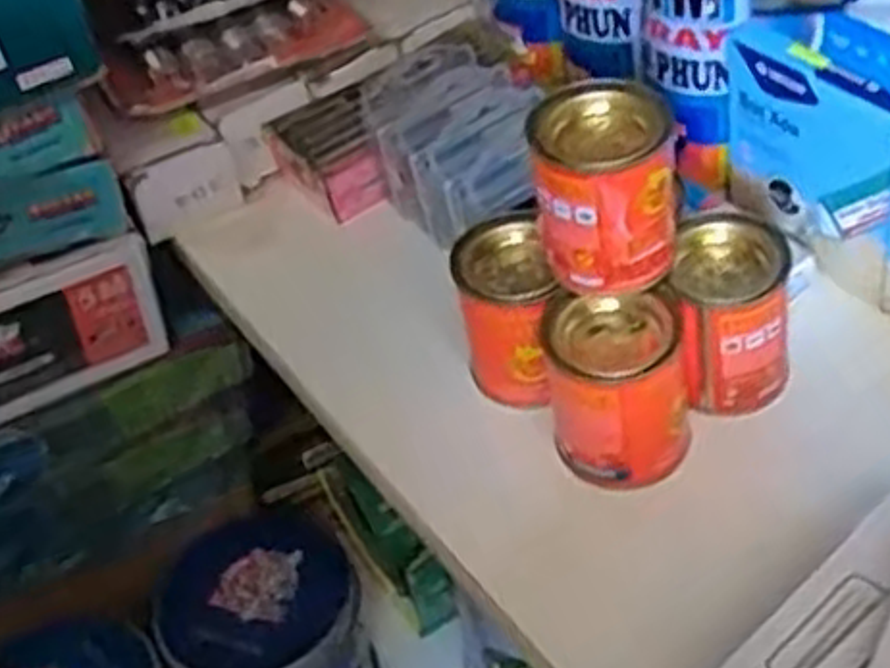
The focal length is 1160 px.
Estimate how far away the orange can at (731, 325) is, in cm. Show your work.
Edges: (732, 209), (727, 416)
Actual span: about 8.7 cm
Span in pixels = sqrt((732 - 727)^2 + (416 - 209)^2) = 207 px
Depth = focal length * actual span / span in pixels = 1160 * 8.7 / 207 = 48.8 cm
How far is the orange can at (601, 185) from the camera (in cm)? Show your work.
Edges: (601, 79), (601, 292)
Actual span: about 8.5 cm
Span in pixels = 292 - 79 = 213 px
Depth = focal length * actual span / span in pixels = 1160 * 8.5 / 213 = 46.3 cm
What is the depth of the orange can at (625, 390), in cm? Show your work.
Edges: (623, 293), (623, 490)
Actual span: about 7.9 cm
Span in pixels = 490 - 293 = 197 px
Depth = focal length * actual span / span in pixels = 1160 * 7.9 / 197 = 46.5 cm
